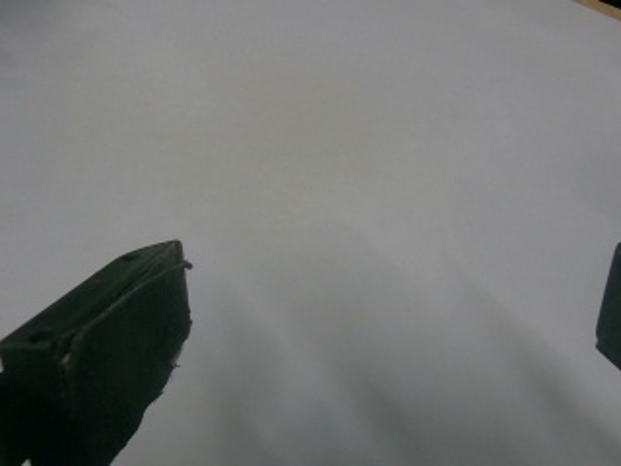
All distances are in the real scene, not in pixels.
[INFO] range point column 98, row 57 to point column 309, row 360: 22.8 cm
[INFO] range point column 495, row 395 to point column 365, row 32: 26.3 cm
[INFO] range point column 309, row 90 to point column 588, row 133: 16.9 cm
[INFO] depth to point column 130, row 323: 7.0 cm
